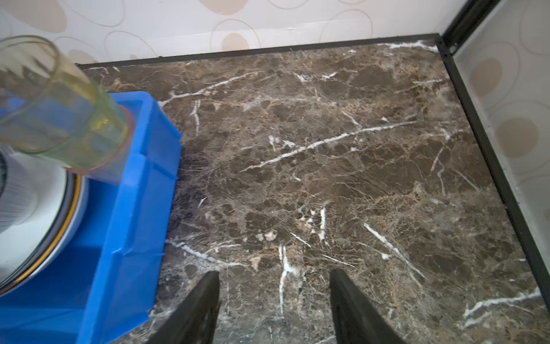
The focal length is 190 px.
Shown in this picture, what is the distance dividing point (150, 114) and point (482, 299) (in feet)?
1.39

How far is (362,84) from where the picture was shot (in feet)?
1.08

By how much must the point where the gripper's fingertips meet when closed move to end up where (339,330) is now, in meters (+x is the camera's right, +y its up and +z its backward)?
(0.029, -0.014, 0.011)

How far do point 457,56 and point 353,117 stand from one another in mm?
279

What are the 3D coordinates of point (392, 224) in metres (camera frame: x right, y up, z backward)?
(0.153, -0.066, -0.251)

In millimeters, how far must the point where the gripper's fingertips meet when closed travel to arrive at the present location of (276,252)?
164

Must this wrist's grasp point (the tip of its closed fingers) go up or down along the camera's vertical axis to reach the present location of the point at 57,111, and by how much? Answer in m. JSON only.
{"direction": "up", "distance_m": 0.093}

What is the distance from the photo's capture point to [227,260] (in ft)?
0.82

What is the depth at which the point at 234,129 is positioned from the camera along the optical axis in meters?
0.32

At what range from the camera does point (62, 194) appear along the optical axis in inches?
8.89

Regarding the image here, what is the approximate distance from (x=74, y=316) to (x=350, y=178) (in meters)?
0.36

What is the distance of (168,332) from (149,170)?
179 mm

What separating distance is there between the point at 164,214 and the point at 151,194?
4.3 cm

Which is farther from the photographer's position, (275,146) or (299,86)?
(299,86)

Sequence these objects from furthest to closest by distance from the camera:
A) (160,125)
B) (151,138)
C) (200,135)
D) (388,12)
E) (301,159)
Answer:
(388,12) > (200,135) > (301,159) > (160,125) > (151,138)

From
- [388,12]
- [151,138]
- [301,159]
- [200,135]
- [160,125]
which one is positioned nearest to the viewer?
[151,138]

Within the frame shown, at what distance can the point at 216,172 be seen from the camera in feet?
0.96

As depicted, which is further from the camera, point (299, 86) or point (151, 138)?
point (299, 86)

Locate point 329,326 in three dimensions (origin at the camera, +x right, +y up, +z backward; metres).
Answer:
(0.063, -0.167, -0.220)

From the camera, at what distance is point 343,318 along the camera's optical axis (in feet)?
0.26

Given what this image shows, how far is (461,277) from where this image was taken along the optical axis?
22.6cm

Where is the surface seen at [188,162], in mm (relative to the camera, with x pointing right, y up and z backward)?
(-136, 12, -303)

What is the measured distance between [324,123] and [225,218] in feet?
0.67

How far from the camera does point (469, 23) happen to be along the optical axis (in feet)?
1.10

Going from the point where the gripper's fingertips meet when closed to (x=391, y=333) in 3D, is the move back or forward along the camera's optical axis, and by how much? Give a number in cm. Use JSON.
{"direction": "back", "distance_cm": 3.5}

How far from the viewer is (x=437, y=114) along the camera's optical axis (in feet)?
0.98

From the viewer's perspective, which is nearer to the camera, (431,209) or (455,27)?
(431,209)
